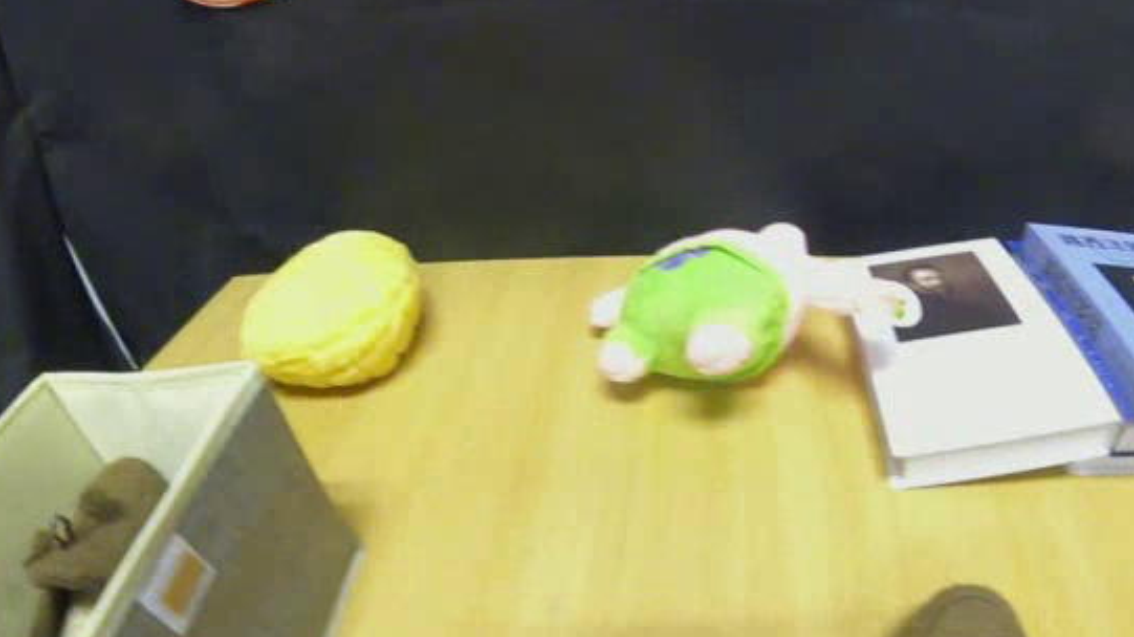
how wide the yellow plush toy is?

The true width of the yellow plush toy is 144 millimetres.

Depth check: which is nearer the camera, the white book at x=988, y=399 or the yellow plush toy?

Of the white book at x=988, y=399 and the yellow plush toy, the one in front from the camera's view is the white book.

